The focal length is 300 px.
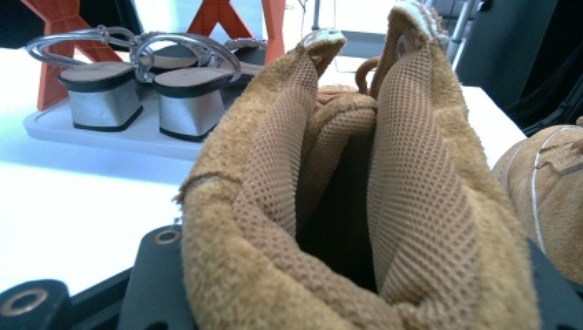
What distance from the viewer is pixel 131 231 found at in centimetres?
20.7

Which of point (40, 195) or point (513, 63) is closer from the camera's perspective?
point (40, 195)

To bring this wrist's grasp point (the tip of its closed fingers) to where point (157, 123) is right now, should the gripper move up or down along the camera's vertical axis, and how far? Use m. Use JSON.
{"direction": "up", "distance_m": 0.049}

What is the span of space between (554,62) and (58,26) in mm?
1609

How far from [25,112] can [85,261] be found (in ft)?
0.805

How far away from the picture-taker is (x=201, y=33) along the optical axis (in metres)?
0.460

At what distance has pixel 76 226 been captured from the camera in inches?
8.22

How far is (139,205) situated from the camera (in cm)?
22.6

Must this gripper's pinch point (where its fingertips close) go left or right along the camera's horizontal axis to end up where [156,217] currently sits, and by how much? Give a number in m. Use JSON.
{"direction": "left", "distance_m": 0.107}

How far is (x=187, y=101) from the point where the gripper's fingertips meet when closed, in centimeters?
18.5

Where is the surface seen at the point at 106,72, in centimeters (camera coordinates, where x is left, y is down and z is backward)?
(17.1, -8.6, -27.5)

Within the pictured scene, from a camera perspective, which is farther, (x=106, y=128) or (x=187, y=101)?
(x=106, y=128)

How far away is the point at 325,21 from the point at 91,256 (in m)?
1.772

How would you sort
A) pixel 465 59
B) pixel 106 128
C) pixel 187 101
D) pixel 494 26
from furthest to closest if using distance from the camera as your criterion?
pixel 465 59, pixel 494 26, pixel 106 128, pixel 187 101

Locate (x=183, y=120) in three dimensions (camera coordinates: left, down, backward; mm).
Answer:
(96, -40, -267)

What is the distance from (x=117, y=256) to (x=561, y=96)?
4.978 ft

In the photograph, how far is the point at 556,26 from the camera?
114.2 centimetres

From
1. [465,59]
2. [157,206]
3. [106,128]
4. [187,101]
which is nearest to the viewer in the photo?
[157,206]

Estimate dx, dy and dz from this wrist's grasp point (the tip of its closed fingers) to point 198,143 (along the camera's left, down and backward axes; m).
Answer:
(0.093, -0.026, -0.161)

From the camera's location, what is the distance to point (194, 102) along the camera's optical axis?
10.22 inches

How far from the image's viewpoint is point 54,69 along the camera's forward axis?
0.313 meters

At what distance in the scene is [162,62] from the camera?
1.173 feet

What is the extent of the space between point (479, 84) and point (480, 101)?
4.994 feet

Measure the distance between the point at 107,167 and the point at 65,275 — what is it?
0.348 feet

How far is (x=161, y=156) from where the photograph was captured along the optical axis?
0.273 m

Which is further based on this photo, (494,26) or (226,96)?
(494,26)

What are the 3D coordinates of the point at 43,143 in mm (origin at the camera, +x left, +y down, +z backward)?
(237, -20, -283)
